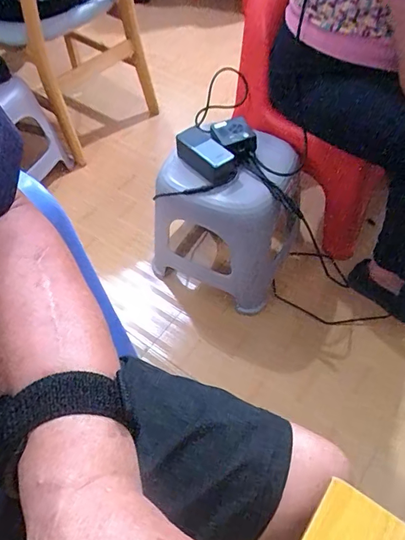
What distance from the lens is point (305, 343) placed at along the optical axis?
39.07 inches

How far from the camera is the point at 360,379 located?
0.925 meters

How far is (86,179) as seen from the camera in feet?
4.736

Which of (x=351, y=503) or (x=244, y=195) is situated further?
(x=244, y=195)

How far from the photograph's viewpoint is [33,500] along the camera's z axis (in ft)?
0.551

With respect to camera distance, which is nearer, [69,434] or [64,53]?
[69,434]

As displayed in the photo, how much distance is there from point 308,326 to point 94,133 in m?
1.116

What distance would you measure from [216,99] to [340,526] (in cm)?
120.6

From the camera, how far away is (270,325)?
3.394 feet

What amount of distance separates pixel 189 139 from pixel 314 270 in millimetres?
447

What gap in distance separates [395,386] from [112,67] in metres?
1.473

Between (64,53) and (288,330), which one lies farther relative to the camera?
(64,53)

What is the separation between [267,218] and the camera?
89.4 centimetres

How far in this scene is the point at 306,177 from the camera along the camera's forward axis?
3.858 feet

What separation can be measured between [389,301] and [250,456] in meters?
0.753

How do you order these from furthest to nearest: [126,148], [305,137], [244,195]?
[126,148], [305,137], [244,195]

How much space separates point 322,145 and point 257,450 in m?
0.774

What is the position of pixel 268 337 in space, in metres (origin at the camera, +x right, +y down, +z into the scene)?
(0.156, 0.160, 1.026)

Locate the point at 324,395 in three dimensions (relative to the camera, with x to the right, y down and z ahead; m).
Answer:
(0.262, 0.270, 0.929)

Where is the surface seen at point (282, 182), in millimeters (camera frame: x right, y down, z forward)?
(168, -183, 905)

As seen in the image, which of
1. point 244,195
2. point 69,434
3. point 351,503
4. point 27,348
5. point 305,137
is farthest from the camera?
point 305,137

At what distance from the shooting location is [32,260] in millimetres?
257

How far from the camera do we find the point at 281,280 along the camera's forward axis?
1.069 meters
